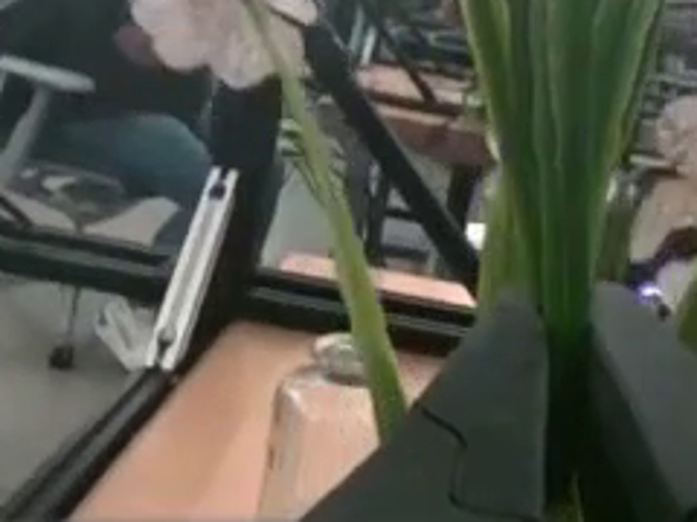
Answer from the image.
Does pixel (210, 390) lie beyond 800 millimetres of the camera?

no

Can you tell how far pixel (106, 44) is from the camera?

about 744 millimetres

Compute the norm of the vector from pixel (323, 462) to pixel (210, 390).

about 192 millimetres

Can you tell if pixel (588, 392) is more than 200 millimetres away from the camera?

no

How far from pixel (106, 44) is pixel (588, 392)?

about 716 millimetres

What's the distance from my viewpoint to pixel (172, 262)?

about 671 millimetres

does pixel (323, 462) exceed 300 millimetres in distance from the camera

yes

